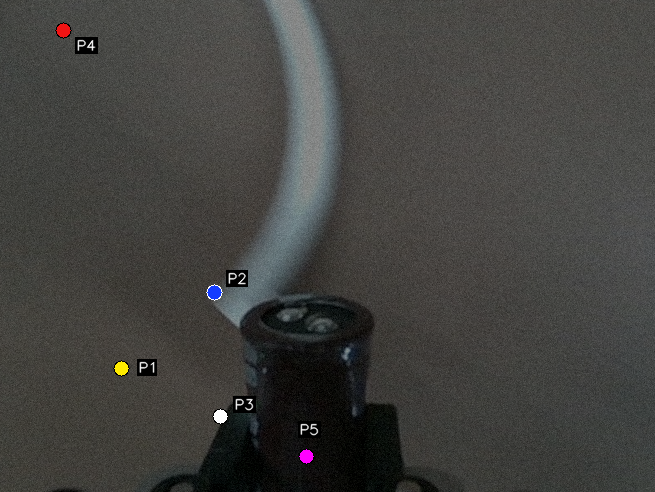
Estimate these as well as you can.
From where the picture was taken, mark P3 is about 8.7 inches away.
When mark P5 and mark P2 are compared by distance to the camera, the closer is mark P5.
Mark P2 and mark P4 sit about 3.7 inches from each other.
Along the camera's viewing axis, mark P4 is 7.7 inches out.
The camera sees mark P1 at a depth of 8.7 inches.
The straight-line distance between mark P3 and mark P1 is 1.5 inches.
